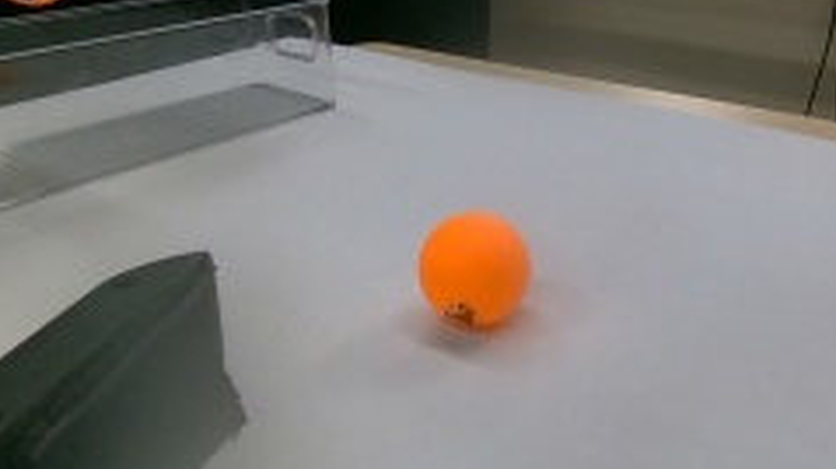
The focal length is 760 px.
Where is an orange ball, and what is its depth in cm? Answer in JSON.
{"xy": [473, 253], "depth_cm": 25.2}
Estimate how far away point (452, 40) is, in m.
1.318
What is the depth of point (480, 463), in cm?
21.2
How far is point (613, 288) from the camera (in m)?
0.294
